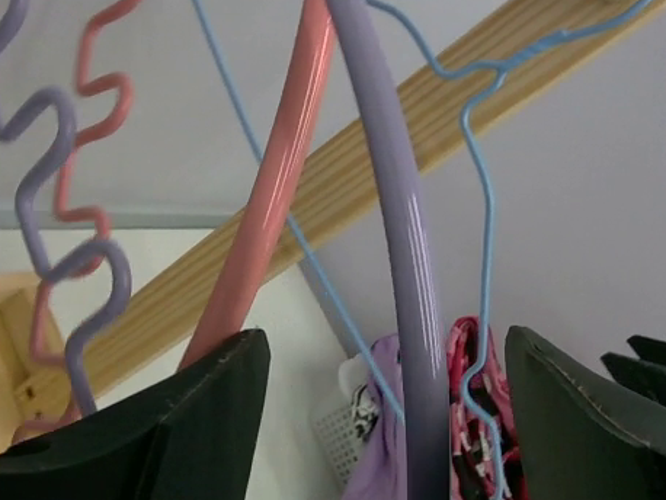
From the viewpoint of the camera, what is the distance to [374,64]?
115 millimetres

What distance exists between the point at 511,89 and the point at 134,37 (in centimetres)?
36.3

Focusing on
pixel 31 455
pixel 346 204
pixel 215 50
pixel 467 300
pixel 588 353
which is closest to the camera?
pixel 31 455

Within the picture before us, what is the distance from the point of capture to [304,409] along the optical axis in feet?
2.615

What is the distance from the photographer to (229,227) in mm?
379

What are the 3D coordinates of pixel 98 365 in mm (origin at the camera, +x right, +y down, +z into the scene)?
(-182, 90, 454)

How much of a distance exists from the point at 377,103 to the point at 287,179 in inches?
1.33

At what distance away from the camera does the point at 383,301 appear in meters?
0.965

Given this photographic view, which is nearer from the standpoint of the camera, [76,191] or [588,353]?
[76,191]

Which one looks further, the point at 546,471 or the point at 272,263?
the point at 272,263

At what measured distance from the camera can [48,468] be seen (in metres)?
0.064

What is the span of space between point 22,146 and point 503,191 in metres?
0.623

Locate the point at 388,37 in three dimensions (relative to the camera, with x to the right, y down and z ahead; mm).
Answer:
(71, -265, 711)

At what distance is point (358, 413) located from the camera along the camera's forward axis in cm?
66.8

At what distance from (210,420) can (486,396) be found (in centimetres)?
62.8

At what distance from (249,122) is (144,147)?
0.131 meters

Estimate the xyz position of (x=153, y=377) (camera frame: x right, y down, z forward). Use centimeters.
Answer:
(-19.9, 14.2, 64.4)

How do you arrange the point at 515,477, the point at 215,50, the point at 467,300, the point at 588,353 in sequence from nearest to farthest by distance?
the point at 215,50, the point at 515,477, the point at 588,353, the point at 467,300

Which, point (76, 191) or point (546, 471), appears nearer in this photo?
point (546, 471)

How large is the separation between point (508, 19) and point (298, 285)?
71.9 centimetres

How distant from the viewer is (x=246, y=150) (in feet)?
2.578

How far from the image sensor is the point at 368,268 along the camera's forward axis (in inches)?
38.49

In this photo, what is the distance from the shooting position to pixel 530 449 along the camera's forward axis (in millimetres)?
135
